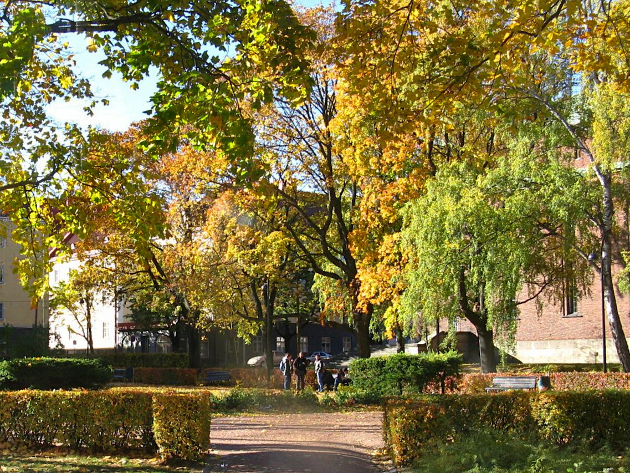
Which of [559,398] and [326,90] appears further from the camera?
[326,90]

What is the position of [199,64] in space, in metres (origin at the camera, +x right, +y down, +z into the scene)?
(-1.52, -2.27, 9.37)

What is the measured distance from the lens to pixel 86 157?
12.5 metres

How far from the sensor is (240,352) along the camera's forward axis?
58.6m

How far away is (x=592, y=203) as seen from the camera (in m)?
22.3

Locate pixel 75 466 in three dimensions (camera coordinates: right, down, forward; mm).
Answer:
(-3723, 3560, 11002)

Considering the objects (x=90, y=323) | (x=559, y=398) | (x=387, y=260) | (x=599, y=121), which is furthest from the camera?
(x=90, y=323)

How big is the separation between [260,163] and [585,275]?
20810 mm

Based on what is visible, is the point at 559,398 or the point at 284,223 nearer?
the point at 559,398

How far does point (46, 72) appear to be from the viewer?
12699 millimetres

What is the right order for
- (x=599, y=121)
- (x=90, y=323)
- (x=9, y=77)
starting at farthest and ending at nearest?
(x=90, y=323)
(x=599, y=121)
(x=9, y=77)

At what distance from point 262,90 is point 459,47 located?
2.72 metres

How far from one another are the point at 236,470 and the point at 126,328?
1927 inches

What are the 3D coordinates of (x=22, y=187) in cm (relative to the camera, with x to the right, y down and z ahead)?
(-524, -88, 1271)

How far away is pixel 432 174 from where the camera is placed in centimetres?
2659

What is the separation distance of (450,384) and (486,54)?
1580 centimetres

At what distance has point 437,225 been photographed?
2276 cm

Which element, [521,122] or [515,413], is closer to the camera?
[515,413]

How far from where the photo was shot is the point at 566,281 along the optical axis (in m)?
27.2

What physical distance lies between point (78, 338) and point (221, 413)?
1762 inches

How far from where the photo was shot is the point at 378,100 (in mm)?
9896

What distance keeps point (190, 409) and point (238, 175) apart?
14.8 ft

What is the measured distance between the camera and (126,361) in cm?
4365
